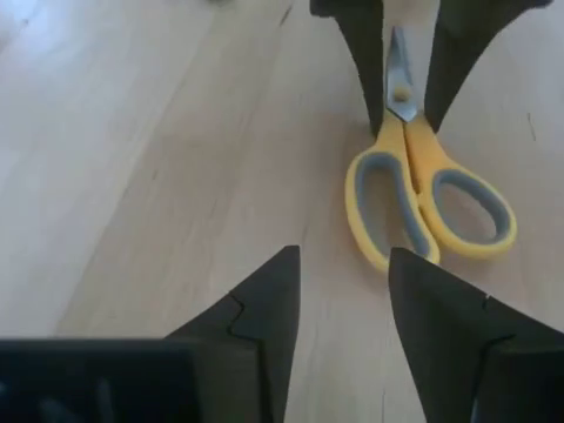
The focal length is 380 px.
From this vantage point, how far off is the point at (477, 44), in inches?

The camera is 6.3 in from the point at (477, 44).

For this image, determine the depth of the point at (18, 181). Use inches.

It's 6.8 in away.

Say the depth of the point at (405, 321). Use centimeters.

9.0 cm from the camera.

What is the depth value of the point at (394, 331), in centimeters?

About 15.2 cm from the camera.

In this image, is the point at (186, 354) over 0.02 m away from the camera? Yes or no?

Yes.

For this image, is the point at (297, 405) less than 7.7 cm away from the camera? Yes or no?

No.

